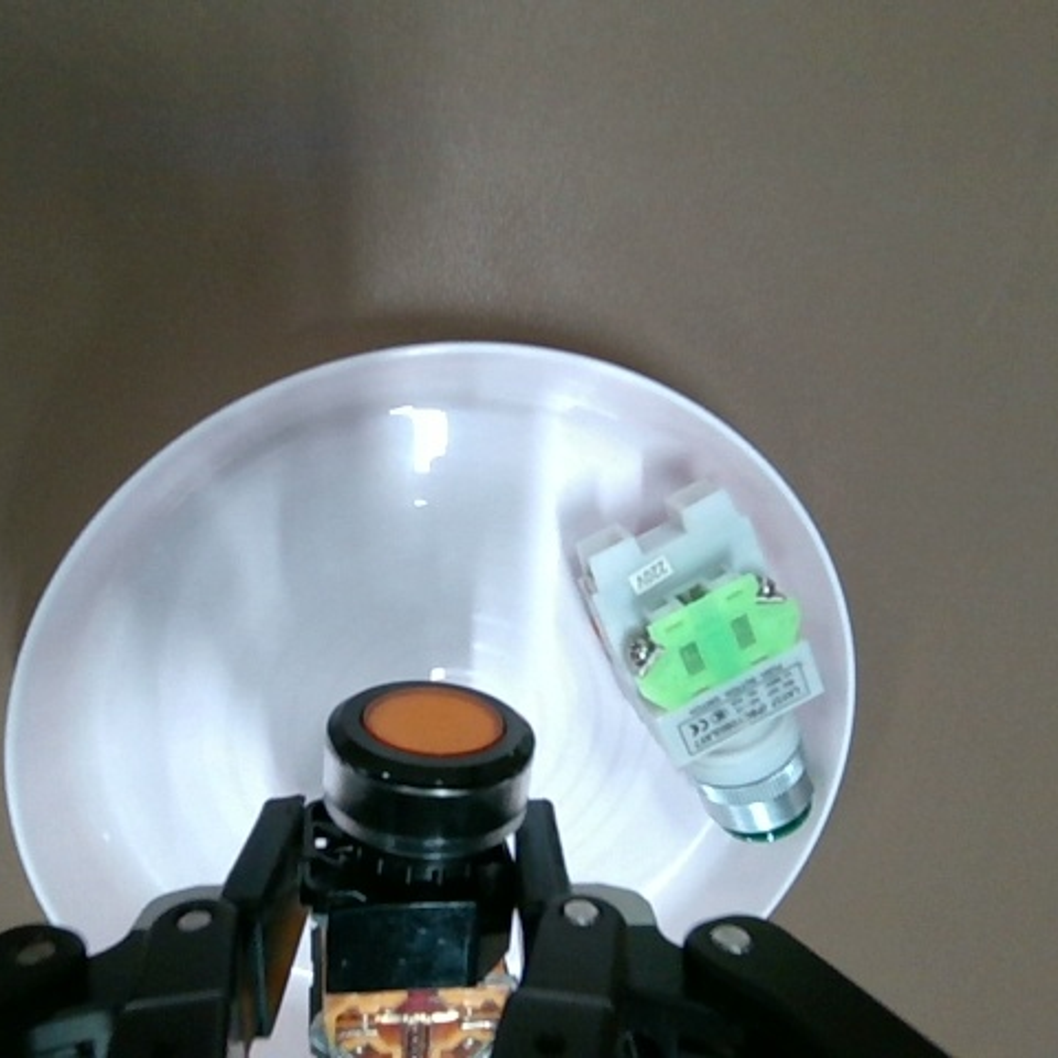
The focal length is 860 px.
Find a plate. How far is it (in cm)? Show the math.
Position in the image: (362, 527)
Edge pixels: (22, 651), (849, 635)
Apparent size = √((849 - 22)² + (651 - 635)²) = 827 px
True size ≈ 17.2 cm
Distance from the camera = focal length · true size / apparent size = 860 · 17.2 / 827 = 17.9 cm
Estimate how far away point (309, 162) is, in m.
0.16
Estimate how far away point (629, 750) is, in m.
0.21
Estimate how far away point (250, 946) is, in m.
0.12
